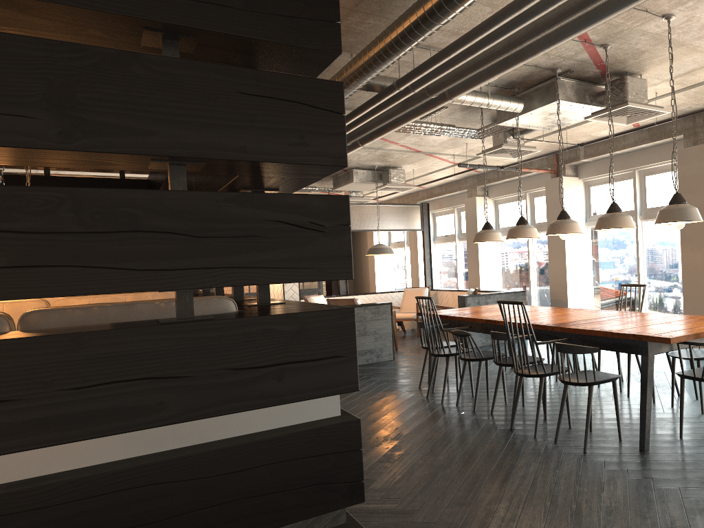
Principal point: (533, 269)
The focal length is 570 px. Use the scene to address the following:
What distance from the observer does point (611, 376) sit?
4.14 metres

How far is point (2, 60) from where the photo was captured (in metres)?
1.44

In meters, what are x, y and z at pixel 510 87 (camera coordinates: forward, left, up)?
(5.84, 0.24, 1.86)

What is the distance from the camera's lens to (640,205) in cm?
869

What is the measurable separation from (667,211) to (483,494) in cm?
232

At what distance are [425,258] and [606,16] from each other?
1031cm

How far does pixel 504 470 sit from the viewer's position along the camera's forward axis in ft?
12.0

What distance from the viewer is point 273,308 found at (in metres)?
2.14

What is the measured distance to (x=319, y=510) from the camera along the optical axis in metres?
1.89

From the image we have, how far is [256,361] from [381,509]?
1713 millimetres

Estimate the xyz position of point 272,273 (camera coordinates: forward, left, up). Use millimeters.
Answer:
(1812, 826, -13)

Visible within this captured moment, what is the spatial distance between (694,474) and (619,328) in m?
1.18

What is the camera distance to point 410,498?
3284 millimetres

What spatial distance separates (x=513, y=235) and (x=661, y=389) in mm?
2109

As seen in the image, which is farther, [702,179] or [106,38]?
[702,179]

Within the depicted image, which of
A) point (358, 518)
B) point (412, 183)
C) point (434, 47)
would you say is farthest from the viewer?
point (412, 183)

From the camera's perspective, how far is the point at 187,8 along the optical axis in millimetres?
1683

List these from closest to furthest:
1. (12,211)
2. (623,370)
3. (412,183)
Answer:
(12,211)
(623,370)
(412,183)

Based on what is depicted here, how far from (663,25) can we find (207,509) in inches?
168

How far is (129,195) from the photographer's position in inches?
62.7

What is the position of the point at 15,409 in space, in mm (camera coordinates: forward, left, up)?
(1445, 1307, -353)

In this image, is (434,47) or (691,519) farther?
(434,47)

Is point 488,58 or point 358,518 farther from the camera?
point 488,58
